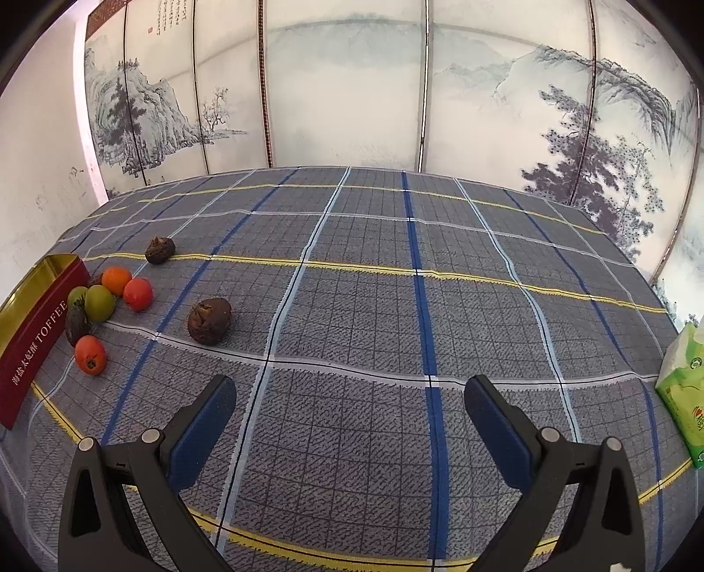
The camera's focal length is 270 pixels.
the painted folding screen at x=352, y=88 to the grey plaid cloth at x=396, y=287 straight line - 726 mm
depth reading for the brown fruit at x=209, y=320 - 171 mm
the painted folding screen at x=352, y=88 depth - 618 mm
the brown fruit at x=209, y=320–point x=382, y=180 distance - 379 mm
sensor-to-grey plaid cloth at x=396, y=287 distance - 223 mm
depth to point x=382, y=180 - 437 mm
